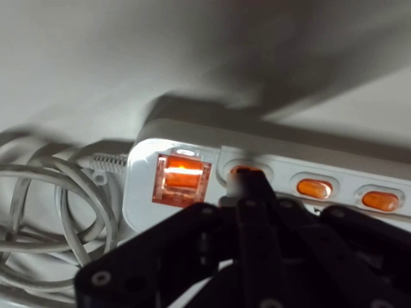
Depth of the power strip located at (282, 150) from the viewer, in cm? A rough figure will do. About 20 centimetres
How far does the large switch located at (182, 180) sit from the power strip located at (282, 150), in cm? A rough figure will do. About 6 centimetres
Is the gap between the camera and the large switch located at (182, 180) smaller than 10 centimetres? No
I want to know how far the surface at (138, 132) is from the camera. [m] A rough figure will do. About 0.22 metres
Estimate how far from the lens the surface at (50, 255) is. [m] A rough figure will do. About 0.27 metres
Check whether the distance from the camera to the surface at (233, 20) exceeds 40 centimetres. No
